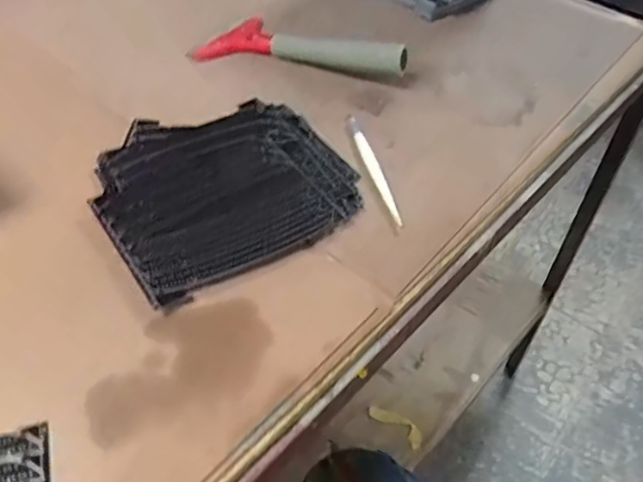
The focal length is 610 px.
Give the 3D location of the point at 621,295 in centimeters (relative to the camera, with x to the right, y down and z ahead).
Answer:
(63.4, 11.5, 127.0)

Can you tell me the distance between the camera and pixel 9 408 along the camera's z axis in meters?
0.36

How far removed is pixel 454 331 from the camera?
96.8 cm

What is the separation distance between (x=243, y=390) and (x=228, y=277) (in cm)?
8.7

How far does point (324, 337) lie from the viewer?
0.40 metres

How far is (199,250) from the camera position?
17.18 inches

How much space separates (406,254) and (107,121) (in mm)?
291

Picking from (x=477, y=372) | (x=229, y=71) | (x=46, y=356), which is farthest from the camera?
(x=477, y=372)

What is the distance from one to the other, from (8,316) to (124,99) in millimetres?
276

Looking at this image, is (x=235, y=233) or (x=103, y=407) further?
(x=235, y=233)

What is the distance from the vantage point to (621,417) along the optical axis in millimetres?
1138

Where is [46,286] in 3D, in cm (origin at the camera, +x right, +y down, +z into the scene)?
(-18.9, 3.1, 42.2)

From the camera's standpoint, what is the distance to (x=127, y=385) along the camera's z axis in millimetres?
370

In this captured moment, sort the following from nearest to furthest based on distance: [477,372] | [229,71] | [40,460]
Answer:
[40,460] < [229,71] < [477,372]

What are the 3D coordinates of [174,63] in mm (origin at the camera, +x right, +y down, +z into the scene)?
(-152, -184, 631)

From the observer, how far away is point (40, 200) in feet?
1.55

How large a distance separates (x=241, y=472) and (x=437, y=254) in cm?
21.2

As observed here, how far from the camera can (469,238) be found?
18.55 inches

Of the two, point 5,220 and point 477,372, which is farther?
point 477,372

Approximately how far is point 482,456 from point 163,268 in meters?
0.87

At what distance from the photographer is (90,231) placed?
0.45 m

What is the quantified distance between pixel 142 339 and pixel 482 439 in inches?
34.72

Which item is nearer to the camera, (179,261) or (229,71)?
(179,261)
